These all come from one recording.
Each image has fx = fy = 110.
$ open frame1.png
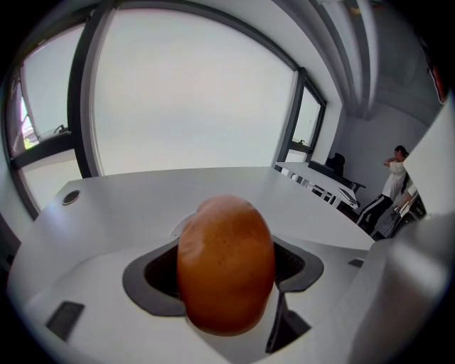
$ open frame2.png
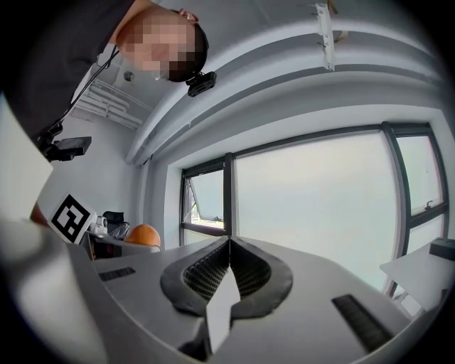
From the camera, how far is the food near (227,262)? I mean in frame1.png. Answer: about 0.055 m
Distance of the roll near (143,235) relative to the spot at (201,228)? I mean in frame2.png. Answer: about 1.221 m
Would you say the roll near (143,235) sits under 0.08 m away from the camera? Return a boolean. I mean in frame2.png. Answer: false
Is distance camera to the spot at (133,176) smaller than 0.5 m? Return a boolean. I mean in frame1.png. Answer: true
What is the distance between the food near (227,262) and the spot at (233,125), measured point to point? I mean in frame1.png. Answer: about 0.856 m
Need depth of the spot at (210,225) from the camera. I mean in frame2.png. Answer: about 1.532 m
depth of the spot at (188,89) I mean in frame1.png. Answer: about 0.495 m
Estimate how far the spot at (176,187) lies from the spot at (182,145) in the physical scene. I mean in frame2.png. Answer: about 0.625 m
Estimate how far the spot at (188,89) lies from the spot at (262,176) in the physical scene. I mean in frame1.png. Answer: about 0.653 m
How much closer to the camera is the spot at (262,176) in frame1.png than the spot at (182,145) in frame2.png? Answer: 0.816 m
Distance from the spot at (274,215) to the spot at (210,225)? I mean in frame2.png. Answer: about 0.990 m
